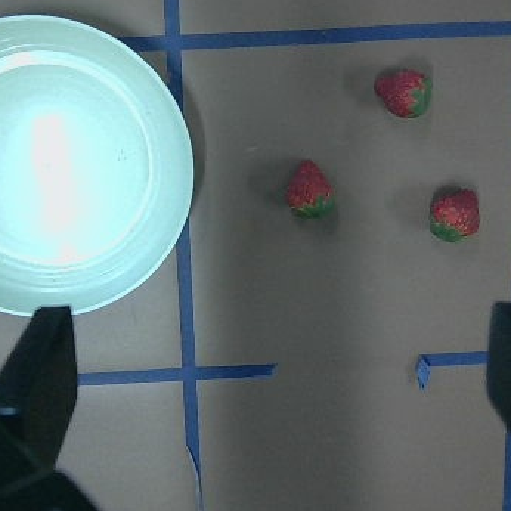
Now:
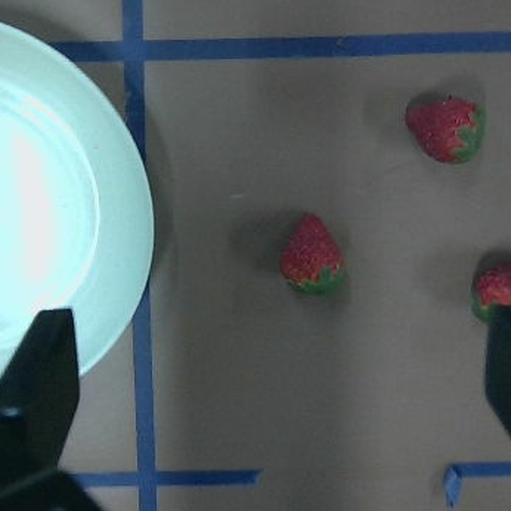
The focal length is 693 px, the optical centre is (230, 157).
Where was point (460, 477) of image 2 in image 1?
[428, 366]
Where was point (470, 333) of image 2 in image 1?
[430, 248]
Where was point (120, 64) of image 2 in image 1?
[163, 52]
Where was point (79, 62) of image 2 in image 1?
[137, 51]
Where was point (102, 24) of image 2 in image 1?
[150, 23]
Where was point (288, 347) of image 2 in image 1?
[293, 265]
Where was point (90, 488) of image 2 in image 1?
[144, 382]
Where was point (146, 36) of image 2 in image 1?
[182, 31]
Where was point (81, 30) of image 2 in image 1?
[135, 28]
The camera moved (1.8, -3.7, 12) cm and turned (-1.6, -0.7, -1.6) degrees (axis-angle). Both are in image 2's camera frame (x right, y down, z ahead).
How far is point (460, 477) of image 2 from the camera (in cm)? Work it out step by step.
Match in image 1: (428, 366)
Lens distortion: small
With the camera's turn undone = (428, 366) rotated by (1.6, 0.7, 1.6) degrees = (430, 351)
Disparity in y = 351 - 477 = -126 px
Pixels from centre = 351 - 157 = 194 px
Depth = (focal length · move down - pixels from centre · move ahead) / disparity = (693 · (-3.7) - 194 · 12) / (-126) = (-2564.1 - 2328) / (-126) = -4892.1 / (-126) = 38.8 cm
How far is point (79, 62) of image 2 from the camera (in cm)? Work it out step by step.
Match in image 1: (137, 51)
Lens distortion: small
With the camera's turn undone = (137, 51) rotated by (1.6, 0.7, 1.6) degrees = (148, 29)
Disparity in x = 148 - 79 = 69 px
Pixels from centre = 148 - 230 = -82 px
Depth = (focal length · move right - pixels from centre · move ahead) / disparity = (693 · 1.8 - (-82) · 12) / 69 = (1247.4 - (-984)) / 69 = 2231.4 / 69 = 32.3 cm
